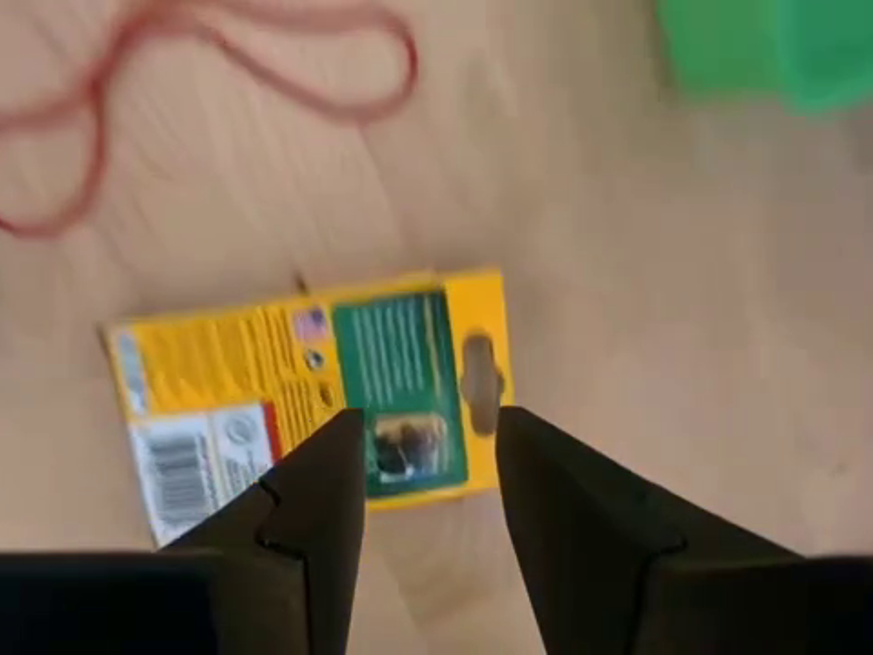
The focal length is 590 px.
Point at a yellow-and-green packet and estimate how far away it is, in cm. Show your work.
Position in the image: (315, 401)
Edges: (132, 434), (511, 375)
Size in the image = sqrt((511 - 132)^2 + (434 - 375)^2) = 384 px
Physical size: about 11.9 cm
Distance from the camera = focal length * physical size / size in the image = 590 * 11.9 / 384 = 18.3 cm
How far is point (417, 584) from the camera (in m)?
0.20
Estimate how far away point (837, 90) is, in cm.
12.6
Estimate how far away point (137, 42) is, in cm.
16.7
